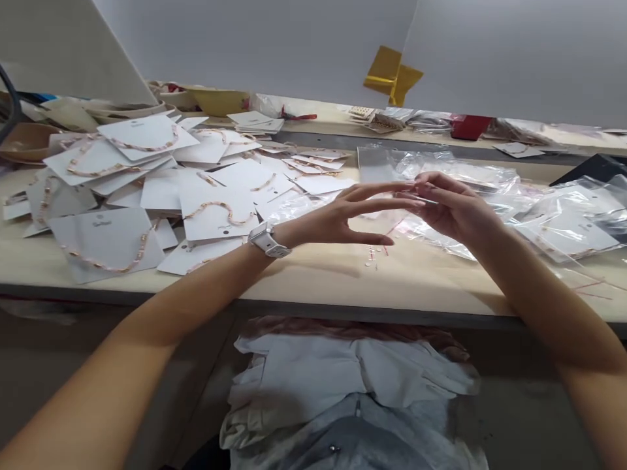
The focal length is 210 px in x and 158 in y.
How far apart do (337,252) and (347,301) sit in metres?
0.09

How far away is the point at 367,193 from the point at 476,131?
0.65 m

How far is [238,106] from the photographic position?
0.65 meters

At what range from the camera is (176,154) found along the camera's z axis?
1.184ft

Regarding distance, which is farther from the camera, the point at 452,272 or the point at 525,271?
the point at 452,272

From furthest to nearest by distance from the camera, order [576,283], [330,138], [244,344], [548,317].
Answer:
[330,138] → [244,344] → [576,283] → [548,317]

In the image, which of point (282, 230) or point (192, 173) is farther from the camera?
point (192, 173)

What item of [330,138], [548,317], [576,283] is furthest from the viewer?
[330,138]

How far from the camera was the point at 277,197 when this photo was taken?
350mm

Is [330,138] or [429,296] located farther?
[330,138]

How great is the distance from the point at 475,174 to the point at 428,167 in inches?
3.56

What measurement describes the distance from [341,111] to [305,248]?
0.77 meters

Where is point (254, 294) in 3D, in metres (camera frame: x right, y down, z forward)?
(-0.069, 0.094, 0.259)

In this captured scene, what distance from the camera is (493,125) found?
1.903 feet

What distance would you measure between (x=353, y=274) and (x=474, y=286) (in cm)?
15.4

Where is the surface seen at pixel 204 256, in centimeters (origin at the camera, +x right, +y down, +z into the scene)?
(-14.1, 3.8, 29.2)

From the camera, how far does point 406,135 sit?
60.1 cm

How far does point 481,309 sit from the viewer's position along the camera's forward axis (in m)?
0.23

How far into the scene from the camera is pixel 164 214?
0.32 meters

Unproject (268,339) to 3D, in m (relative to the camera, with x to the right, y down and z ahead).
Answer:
(-0.075, 0.240, 0.371)

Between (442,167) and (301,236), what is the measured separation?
37.8 cm

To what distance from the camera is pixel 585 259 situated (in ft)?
0.83

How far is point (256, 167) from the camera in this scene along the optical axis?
373mm
